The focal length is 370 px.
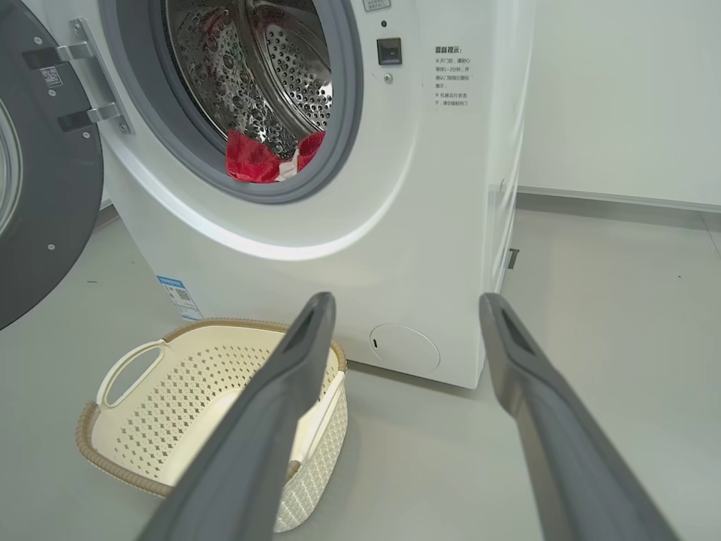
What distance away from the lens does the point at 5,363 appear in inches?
28.58

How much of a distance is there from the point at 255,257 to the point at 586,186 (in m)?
0.741

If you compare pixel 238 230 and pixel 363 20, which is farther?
pixel 238 230

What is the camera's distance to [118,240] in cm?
109.7

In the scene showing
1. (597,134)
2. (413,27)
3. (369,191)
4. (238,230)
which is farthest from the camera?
(597,134)

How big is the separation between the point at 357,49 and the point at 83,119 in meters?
0.339

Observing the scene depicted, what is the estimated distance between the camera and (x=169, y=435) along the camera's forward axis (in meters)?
0.500

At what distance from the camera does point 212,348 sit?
535mm

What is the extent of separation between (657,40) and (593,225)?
383mm

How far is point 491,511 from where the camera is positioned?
39.6 cm

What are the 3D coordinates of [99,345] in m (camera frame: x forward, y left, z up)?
(0.731, 0.493, -0.142)

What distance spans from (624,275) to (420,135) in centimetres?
60.6

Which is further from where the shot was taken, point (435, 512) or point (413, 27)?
point (435, 512)

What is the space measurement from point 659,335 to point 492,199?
0.449 m

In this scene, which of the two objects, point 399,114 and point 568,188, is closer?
point 399,114

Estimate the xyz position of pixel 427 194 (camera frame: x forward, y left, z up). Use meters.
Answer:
(0.341, -0.063, 0.071)

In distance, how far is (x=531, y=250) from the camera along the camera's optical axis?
78.1 cm

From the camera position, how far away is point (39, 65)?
39.1 centimetres

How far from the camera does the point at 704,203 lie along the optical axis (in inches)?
28.01

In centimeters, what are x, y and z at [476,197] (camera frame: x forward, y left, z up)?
(32.3, -10.4, 6.6)

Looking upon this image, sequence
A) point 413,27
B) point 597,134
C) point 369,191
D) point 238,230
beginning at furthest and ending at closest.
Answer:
point 597,134, point 238,230, point 369,191, point 413,27

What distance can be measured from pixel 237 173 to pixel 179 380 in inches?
11.30

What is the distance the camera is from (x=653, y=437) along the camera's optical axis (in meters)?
0.430
